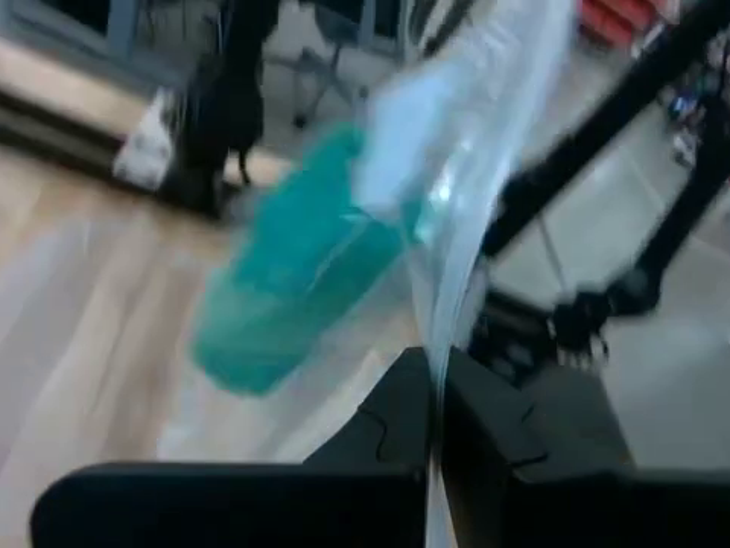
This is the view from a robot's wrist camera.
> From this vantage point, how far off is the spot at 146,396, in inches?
Close to 17.3 in.
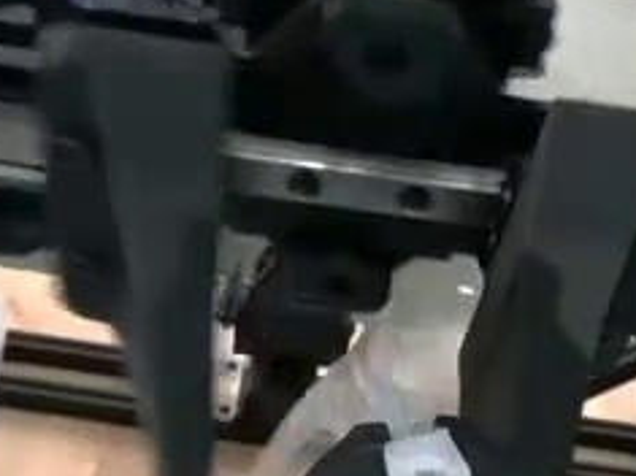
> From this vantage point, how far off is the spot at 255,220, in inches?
Close to 6.6 in.
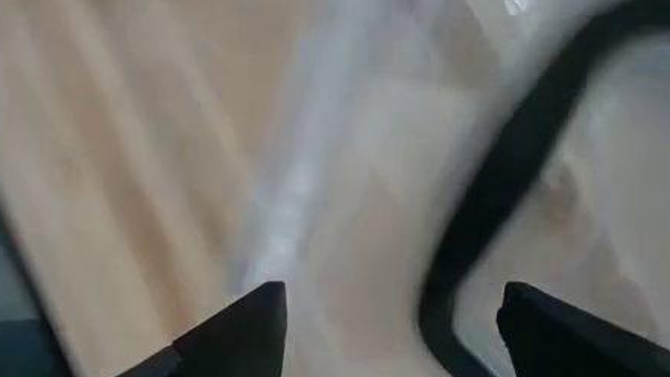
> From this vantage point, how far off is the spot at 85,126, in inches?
Close to 9.1 in.
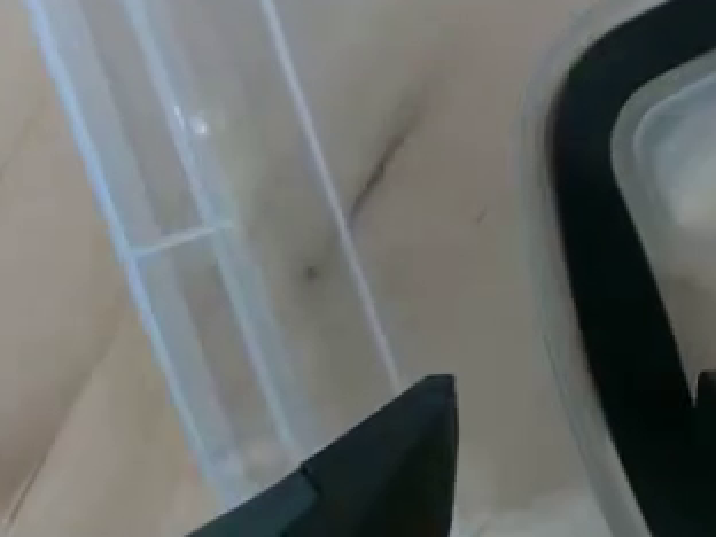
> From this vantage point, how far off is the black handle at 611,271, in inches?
Close to 4.2 in.
